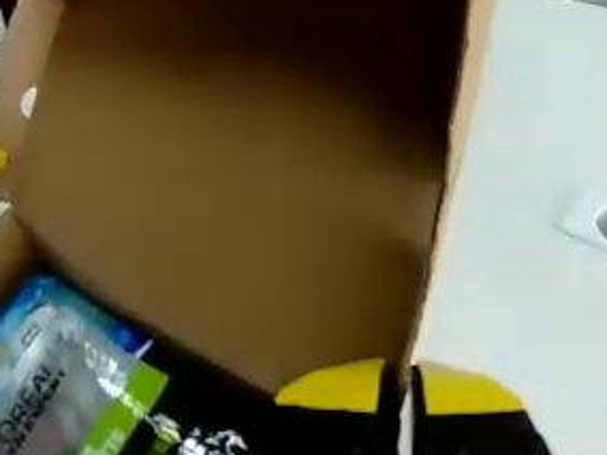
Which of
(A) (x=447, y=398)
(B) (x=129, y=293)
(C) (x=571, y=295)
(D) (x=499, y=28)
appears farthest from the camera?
(D) (x=499, y=28)

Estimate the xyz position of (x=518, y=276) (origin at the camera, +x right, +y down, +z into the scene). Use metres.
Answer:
(0.138, 0.036, 0.271)

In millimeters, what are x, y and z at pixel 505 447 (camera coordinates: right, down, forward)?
(35, 43, 72)

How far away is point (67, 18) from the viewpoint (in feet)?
0.820

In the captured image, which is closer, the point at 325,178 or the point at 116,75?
the point at 325,178

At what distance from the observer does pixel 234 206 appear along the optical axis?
169mm

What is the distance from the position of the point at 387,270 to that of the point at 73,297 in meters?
0.185

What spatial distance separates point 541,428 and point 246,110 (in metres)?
0.210

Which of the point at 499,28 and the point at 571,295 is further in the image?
the point at 499,28

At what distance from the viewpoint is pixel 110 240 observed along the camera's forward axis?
0.206 meters

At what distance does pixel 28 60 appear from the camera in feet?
0.816

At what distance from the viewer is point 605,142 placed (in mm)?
349

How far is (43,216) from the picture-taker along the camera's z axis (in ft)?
0.785

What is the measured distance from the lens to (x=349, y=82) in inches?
5.77

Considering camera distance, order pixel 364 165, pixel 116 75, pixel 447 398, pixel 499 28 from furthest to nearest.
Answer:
pixel 499 28 → pixel 116 75 → pixel 364 165 → pixel 447 398

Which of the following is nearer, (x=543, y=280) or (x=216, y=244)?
(x=216, y=244)

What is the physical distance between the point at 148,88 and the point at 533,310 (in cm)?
25.0

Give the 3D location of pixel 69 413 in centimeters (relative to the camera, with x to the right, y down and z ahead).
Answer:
(-11.0, 8.8, 17.6)

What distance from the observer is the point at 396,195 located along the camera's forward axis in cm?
13.7

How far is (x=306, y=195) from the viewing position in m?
0.153

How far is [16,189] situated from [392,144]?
0.256m

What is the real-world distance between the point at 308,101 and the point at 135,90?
104 millimetres

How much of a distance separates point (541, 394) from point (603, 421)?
3.9 centimetres
